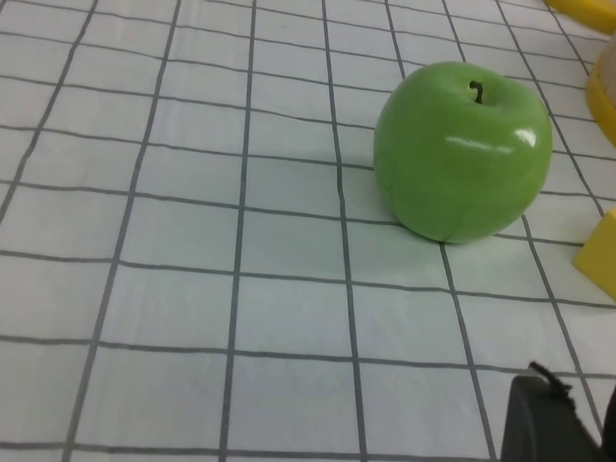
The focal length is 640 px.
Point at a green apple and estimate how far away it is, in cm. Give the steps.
Pixel: (463, 122)
Endpoints: (432, 239), (488, 70)
Apparent size = sqrt((488 - 432)^2 + (239 - 70)^2) = 178 px
Physical size: about 7.7 cm
Distance from the camera = focal length * physical size / apparent size = 640 * 7.7 / 178 = 27.7 cm
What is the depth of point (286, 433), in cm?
21.4
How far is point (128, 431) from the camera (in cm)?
20.3
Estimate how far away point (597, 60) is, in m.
0.477
